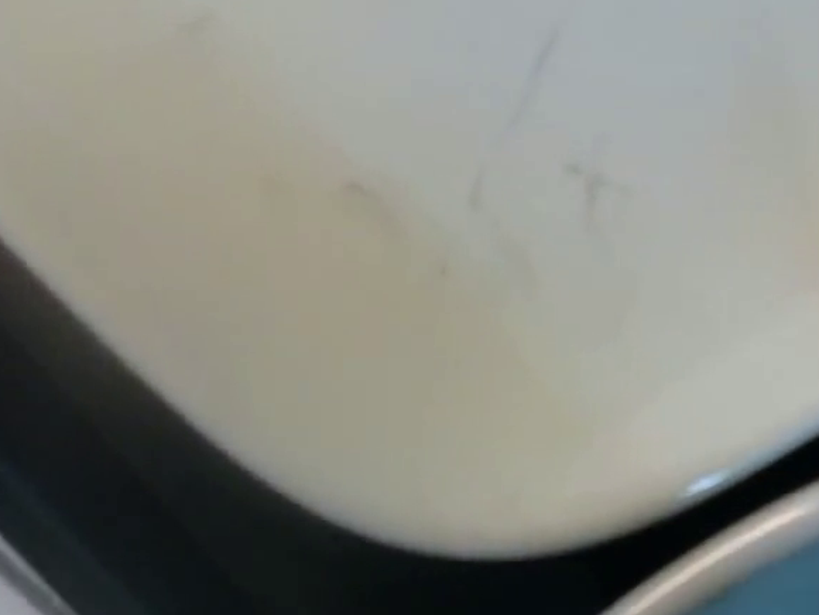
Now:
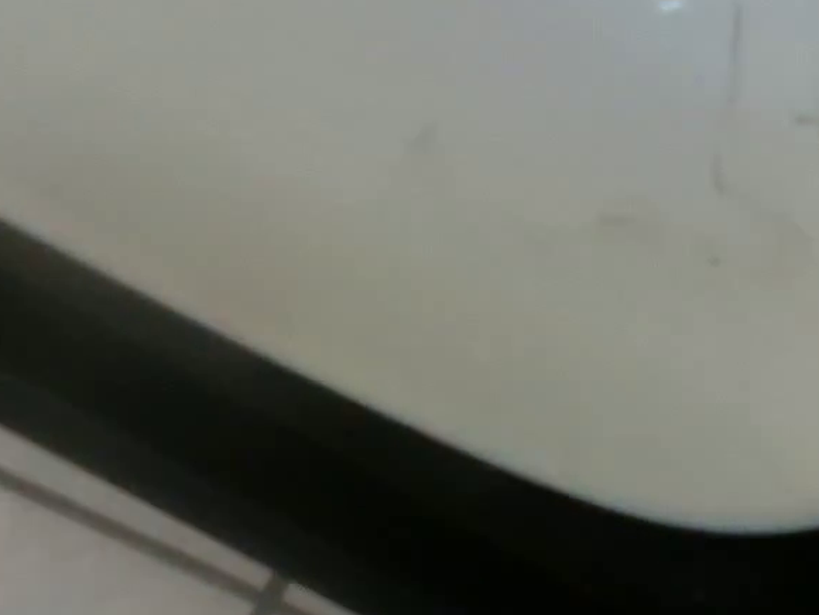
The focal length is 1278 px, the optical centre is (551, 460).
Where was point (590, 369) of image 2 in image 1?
[284, 325]
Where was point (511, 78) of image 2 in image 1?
[309, 19]
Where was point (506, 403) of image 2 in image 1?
[186, 326]
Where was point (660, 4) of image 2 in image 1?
[475, 8]
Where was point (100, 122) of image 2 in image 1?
out of view
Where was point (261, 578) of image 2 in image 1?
out of view
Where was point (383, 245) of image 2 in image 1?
[122, 126]
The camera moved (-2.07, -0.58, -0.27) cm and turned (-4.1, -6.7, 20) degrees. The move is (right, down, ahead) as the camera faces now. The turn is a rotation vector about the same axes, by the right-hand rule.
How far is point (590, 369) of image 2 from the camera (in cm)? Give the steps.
Same point in image 1: (284, 325)
Lens distortion: small
Without the rotation = (284, 325) rotated by (4.1, 6.7, -20) degrees = (387, 310)
Shift in x = 387 - 590 = -203 px
Pixels from centre = 387 - 551 = -164 px
Depth = (focal length * move right - pixels from centre * move ahead) / shift = (1278 * (-2.07) - (-164) * (-0.27)) / (-203) = (-2645.46 - 44.28) / (-203) = -2689.74 / (-203) = 13.2 cm
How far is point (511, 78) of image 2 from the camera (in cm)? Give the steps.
Same point in image 1: (309, 19)
Lens distortion: small
Without the rotation = (309, 19) rotated by (4.1, 6.7, -20) degrees = (303, 12)
Shift in x = 303 - 511 = -208 px
Pixels from centre = 303 - 551 = -248 px
Depth = (focal length * move right - pixels from centre * move ahead) / shift = (1278 * (-2.07) - (-248) * (-0.27)) / (-208) = (-2645.46 - 66.96) / (-208) = -2712.42 / (-208) = 13.0 cm
